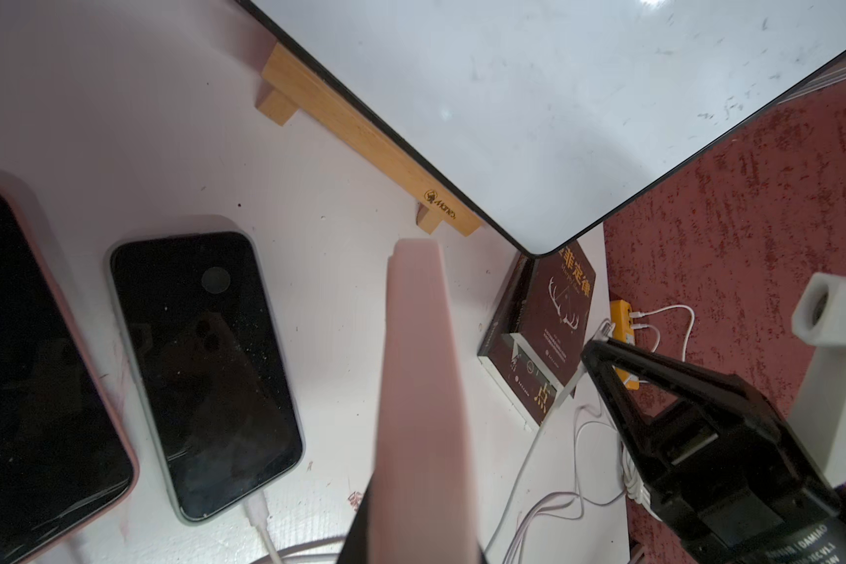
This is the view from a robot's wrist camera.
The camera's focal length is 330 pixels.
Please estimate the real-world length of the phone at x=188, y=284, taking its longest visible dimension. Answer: Approximately 15.0 cm
